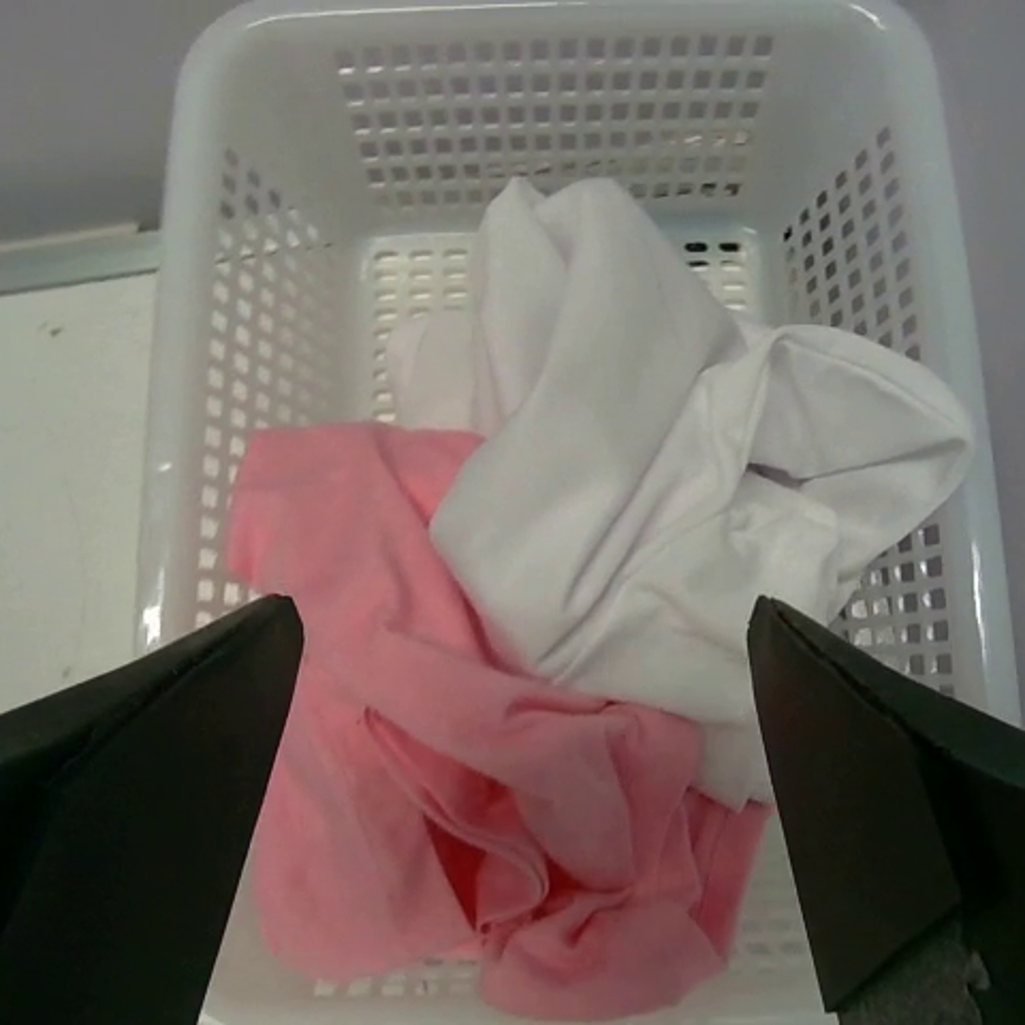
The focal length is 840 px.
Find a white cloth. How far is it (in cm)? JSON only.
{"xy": [688, 460], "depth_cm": 25.7}
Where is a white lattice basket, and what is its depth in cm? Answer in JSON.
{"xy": [347, 137], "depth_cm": 33.4}
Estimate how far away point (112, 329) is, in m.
0.385
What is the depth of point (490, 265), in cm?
28.7
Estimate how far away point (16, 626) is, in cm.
36.2
